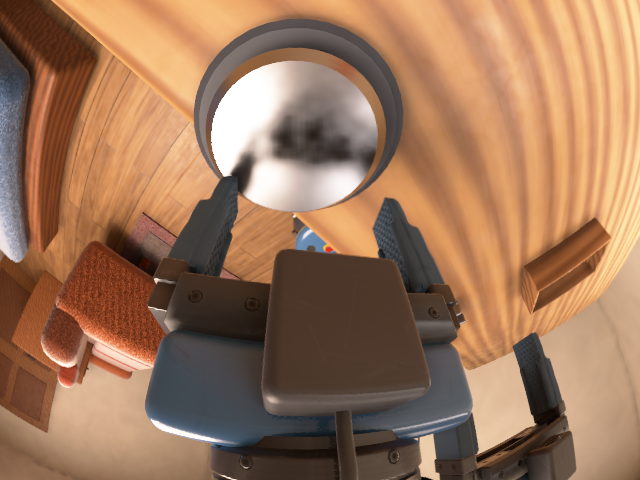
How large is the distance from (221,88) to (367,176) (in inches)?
4.02

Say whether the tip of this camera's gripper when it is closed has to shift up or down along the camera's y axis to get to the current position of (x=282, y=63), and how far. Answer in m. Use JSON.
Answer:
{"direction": "up", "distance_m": 0.062}

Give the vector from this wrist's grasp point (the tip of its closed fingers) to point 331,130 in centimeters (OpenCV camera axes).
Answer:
(1.3, -3.6, -3.4)

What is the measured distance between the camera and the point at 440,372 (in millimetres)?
58

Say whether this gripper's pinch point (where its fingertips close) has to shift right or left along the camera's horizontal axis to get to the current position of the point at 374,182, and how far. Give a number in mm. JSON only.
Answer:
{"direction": "right", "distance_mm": 53}

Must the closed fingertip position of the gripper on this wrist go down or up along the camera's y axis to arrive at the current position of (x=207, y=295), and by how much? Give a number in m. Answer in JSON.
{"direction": "down", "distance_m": 0.040}

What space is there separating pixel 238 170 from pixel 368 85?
0.296ft

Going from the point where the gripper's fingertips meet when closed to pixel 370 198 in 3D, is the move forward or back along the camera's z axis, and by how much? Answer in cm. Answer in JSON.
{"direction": "forward", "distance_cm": 5.5}

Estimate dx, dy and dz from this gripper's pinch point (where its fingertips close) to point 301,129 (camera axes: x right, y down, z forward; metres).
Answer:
(-0.003, -0.036, -0.035)

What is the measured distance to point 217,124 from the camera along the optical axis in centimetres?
11.5

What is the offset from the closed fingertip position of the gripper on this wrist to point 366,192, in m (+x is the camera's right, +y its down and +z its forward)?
(0.047, -0.018, 0.051)

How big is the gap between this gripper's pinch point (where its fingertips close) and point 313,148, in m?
0.039

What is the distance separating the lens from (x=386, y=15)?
104 mm

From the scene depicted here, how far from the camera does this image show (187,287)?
66 mm

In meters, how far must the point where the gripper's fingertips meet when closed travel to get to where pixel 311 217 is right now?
0.071

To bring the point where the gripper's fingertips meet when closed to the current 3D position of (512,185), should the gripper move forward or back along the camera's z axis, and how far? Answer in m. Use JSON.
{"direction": "forward", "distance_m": 0.041}

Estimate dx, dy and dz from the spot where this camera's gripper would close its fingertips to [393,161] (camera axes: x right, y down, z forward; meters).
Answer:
(0.067, -0.041, 0.029)

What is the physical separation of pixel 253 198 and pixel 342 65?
0.098 metres

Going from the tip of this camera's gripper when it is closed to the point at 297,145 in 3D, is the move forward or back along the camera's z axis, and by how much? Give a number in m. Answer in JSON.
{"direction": "back", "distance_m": 0.028}

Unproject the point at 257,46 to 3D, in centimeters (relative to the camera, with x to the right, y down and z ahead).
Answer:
(-3.7, -11.3, 10.6)
